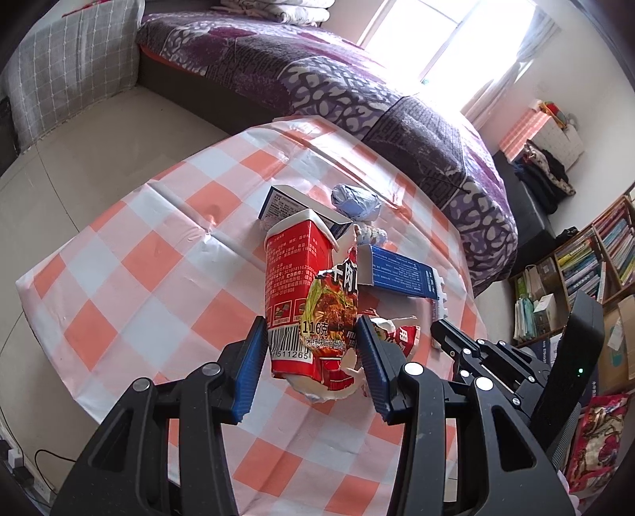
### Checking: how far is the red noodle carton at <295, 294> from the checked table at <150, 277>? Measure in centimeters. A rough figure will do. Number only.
20

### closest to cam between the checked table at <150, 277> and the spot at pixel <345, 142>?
checked table at <150, 277>

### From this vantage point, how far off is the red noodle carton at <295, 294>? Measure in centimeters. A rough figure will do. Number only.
11

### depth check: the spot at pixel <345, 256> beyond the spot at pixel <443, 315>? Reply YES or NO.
NO

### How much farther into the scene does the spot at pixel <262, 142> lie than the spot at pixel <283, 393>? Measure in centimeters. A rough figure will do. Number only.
16

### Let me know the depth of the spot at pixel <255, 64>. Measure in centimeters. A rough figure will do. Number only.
50

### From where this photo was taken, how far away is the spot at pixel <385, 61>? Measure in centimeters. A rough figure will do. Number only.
124

